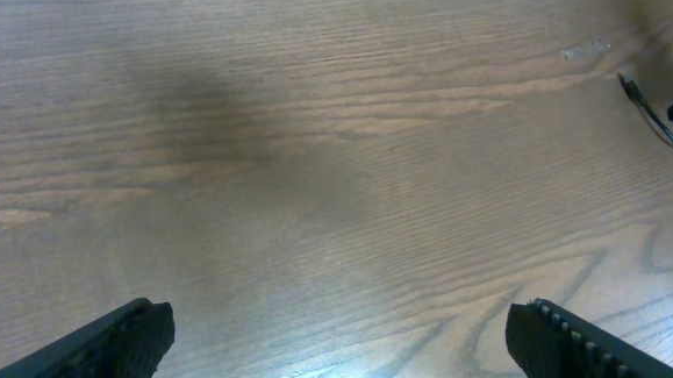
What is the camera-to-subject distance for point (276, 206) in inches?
12.95

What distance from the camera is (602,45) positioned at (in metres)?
0.47

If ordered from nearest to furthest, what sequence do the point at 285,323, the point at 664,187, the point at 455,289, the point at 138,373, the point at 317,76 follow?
the point at 138,373 → the point at 285,323 → the point at 455,289 → the point at 317,76 → the point at 664,187

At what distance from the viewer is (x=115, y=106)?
0.33 metres

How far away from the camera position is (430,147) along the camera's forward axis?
37.7 centimetres

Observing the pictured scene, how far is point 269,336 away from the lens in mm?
299

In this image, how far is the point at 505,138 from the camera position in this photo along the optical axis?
0.40 metres

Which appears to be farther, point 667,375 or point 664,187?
point 664,187

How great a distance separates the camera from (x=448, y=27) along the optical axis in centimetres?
42.6

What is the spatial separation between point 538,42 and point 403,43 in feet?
0.58

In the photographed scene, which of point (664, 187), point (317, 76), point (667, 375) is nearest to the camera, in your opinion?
point (667, 375)

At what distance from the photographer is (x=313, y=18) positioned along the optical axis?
0.39 meters

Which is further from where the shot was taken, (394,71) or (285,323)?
(394,71)

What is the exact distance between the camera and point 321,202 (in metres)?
0.34

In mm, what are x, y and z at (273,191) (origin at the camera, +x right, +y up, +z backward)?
(-55, -2, -332)

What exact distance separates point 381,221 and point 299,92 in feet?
0.48

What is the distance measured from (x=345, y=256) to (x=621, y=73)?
42.6 cm

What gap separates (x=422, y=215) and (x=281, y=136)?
5.91 inches

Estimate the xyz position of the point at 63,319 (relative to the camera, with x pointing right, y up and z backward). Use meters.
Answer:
(-0.197, -0.094, -0.274)

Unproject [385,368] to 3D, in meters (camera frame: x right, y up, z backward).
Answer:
(0.040, -0.147, -0.310)

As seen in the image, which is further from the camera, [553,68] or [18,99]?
[553,68]

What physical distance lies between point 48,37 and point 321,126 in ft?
0.82

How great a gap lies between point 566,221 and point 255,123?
0.33 m
